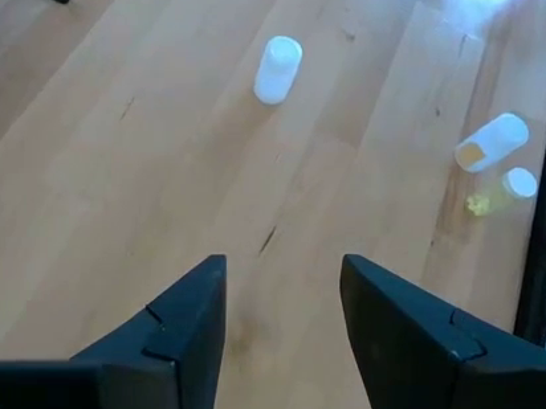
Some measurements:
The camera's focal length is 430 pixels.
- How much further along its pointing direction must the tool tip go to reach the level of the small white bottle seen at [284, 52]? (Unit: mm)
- Approximately 290 mm.
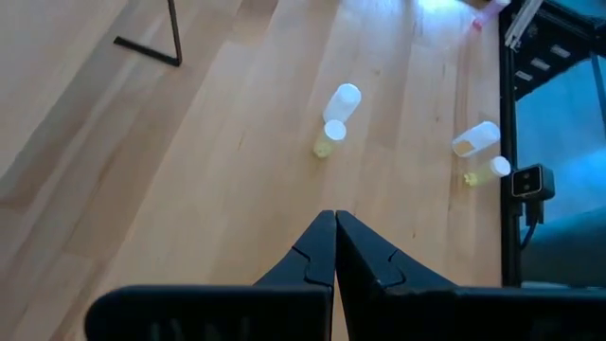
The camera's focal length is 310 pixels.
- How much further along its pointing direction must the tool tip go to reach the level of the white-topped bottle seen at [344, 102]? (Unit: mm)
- Approximately 290 mm.
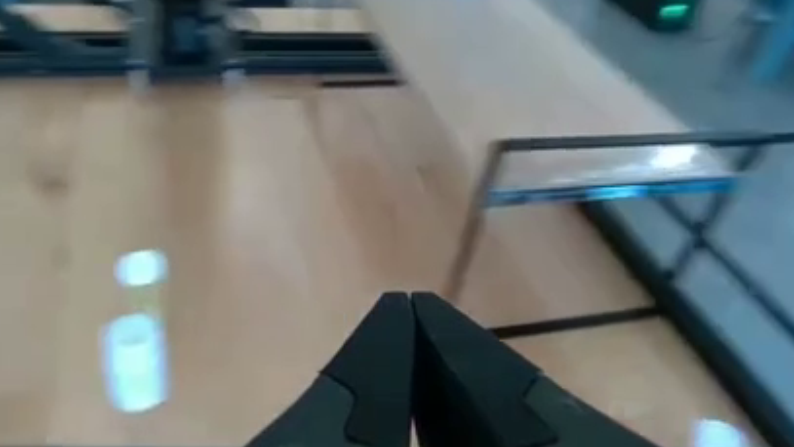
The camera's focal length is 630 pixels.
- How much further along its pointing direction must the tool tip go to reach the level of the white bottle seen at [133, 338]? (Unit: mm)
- Approximately 225 mm.
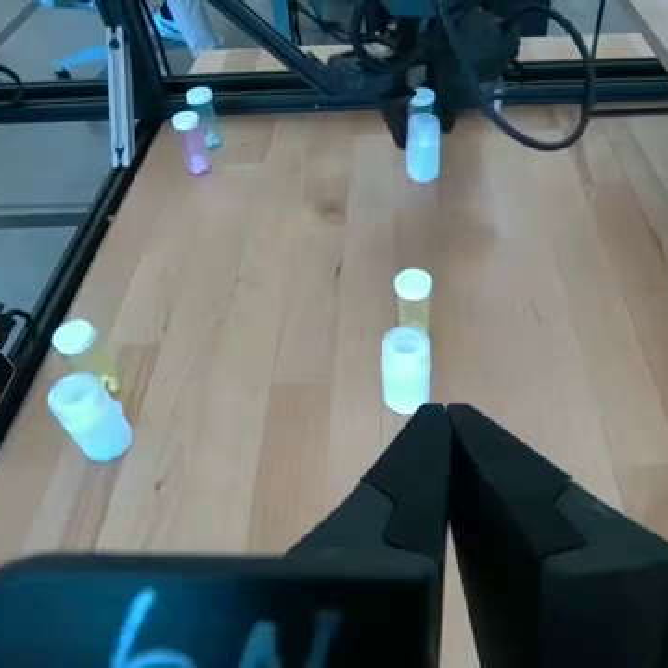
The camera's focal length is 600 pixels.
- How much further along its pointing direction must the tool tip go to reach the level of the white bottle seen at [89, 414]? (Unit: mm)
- Approximately 236 mm.
